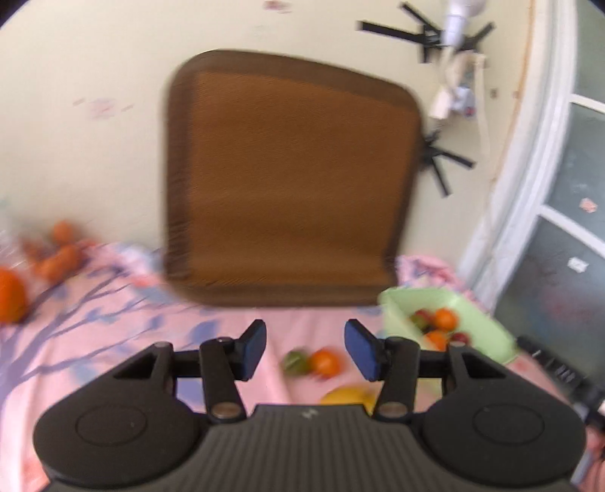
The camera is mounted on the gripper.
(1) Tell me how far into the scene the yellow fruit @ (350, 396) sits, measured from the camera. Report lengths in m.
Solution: 0.190 m.
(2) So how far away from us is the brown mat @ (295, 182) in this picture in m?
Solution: 0.376 m.
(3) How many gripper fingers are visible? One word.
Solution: Two
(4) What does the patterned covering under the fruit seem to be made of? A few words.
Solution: Printed fabric
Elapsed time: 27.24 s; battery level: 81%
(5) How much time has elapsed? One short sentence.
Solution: The elapsed time is 27.24 s.
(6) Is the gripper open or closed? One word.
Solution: Open
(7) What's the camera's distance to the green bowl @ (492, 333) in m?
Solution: 0.342 m.
